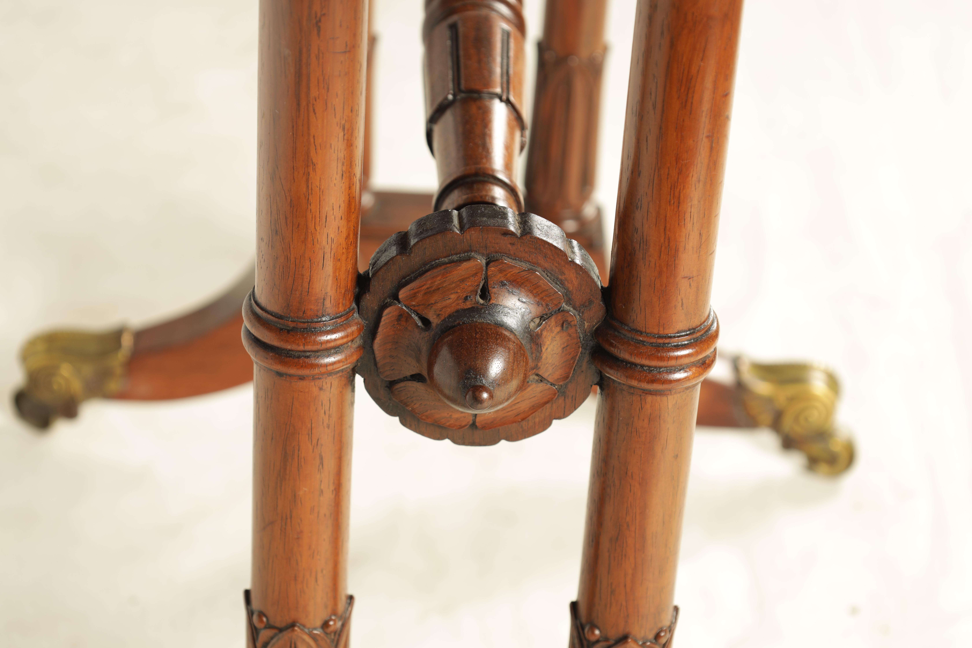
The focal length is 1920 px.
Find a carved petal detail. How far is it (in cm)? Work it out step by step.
Position in the image: (444, 289)
Endpoints: (406, 305), (482, 272)
Apparent size = sqrt((482 - 406)^2 + (305 - 272)^2) = 83 px
True size: about 3.1 cm
Distance from the camera = focal length * true size / apparent size = 1920 * 3.1 / 83 = 71.7 cm
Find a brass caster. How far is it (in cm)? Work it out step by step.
Position in the image: (70, 372)
Endpoints: (15, 404), (132, 335)
Apparent size = sqrt((132 - 15)^2 + (404 - 335)^2) = 136 px
True size: about 7.2 cm
Distance from the camera = focal length * true size / apparent size = 1920 * 7.2 / 136 = 101.6 cm
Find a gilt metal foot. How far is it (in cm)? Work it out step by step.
Position in the image: (796, 409)
Endpoints: (738, 356), (851, 462)
Apparent size = sqrt((851 - 738)^2 + (462 - 356)^2) = 155 px
True size: about 8.3 cm
Distance from the camera = focal length * true size / apparent size = 1920 * 8.3 / 155 = 102.8 cm
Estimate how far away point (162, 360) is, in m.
1.01
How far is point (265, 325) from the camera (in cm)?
72.5
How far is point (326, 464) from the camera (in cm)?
74.8
